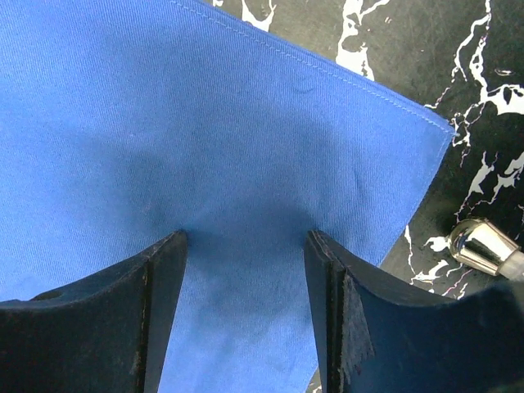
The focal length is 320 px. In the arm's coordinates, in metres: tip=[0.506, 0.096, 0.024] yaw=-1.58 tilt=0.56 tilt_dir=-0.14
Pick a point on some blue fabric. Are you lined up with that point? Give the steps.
Blue fabric: at (157, 118)
Spot straight below the gripper: (244, 231)
Error right in the image ≈ -0.036 m
Error up in the image ≈ 0.053 m
Image right, in the arm's axes = (cos(yaw), sin(yaw)) = (cos(-1.58), sin(-1.58)) = (-0.009, -1.000)
Image up, in the arm's axes = (-sin(yaw), cos(yaw)) = (1.000, -0.009)
Move = error right * image right + error up * image up = -0.036 * (-0.009, -1.000) + 0.053 * (1.000, -0.009) = (0.053, 0.036) m
Goal = tip + move = (0.506, 0.096) + (0.053, 0.036) = (0.559, 0.132) m
Length of the move = sqrt(0.053^2 + 0.036^2) = 0.064 m
Lined up (within 0.02 m)? 0.064 >= 0.02, so no
